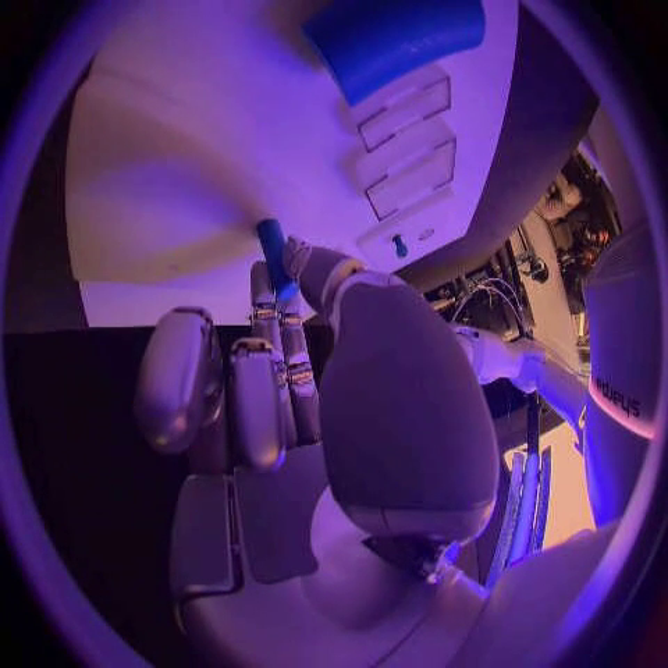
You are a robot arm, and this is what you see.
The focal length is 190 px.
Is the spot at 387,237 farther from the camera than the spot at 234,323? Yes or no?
No
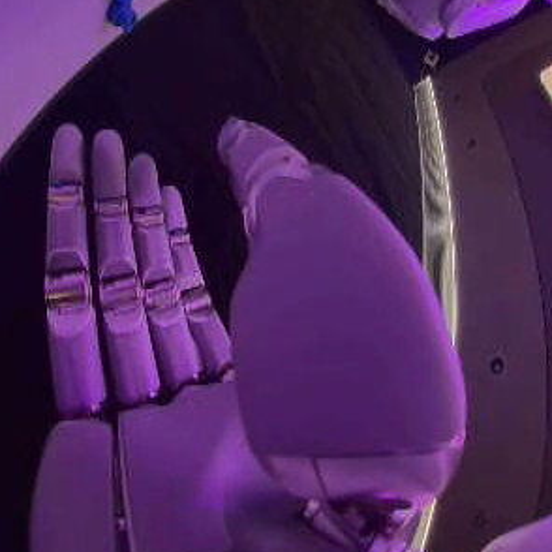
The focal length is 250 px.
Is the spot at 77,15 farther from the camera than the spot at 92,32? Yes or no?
No
